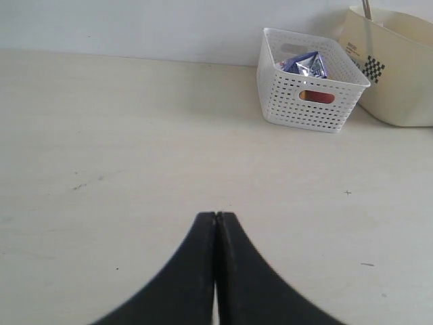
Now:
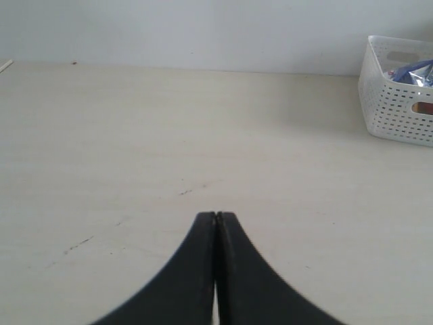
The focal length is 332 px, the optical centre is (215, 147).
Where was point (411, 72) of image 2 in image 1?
[297, 63]
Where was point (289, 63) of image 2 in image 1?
[193, 52]
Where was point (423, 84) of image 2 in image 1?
[308, 74]
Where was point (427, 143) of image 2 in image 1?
[312, 127]
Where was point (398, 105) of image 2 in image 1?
[288, 94]
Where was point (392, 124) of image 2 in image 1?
[283, 110]
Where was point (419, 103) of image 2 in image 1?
[305, 92]
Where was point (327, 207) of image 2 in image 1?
[225, 191]
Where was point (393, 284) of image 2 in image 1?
[281, 256]
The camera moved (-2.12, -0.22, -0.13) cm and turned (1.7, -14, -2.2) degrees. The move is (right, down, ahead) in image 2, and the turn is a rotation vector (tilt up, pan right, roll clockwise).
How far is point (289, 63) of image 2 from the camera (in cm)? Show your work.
Match in image 1: (193, 52)
Lens distortion: small
Without the rotation = (193, 52) rotated by (-1.7, 14, 2.2) degrees = (278, 62)
Disparity in x = 278 - 289 = -11 px
Pixels from centre = 278 - 215 = 63 px
Depth = (focal length * move right - pixels from centre * move ahead) / disparity = (332 * (-2.12) - 63 * (-0.13)) / (-11) = (-703.84 - (-8.19)) / (-11) = -695.65 / (-11) = 63.2 cm
